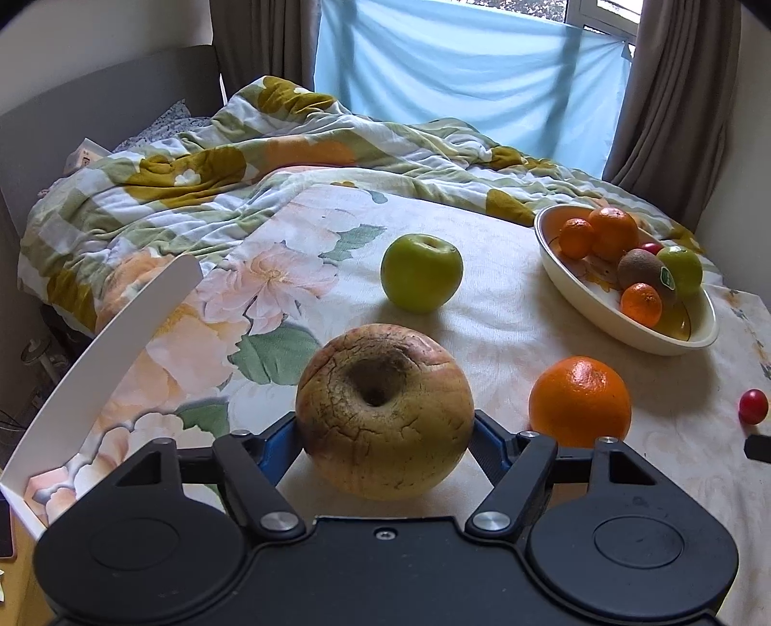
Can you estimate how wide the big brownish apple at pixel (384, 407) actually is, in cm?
Around 6.3 cm across.
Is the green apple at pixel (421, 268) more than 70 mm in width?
No
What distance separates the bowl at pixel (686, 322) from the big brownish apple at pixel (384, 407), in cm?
Around 31.0 cm.
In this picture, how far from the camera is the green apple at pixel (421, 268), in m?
0.208 m from the camera.
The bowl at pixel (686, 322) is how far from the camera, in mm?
The bowl at pixel (686, 322) sits about 246 mm away.
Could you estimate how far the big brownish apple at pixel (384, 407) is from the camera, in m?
Around 0.120 m.
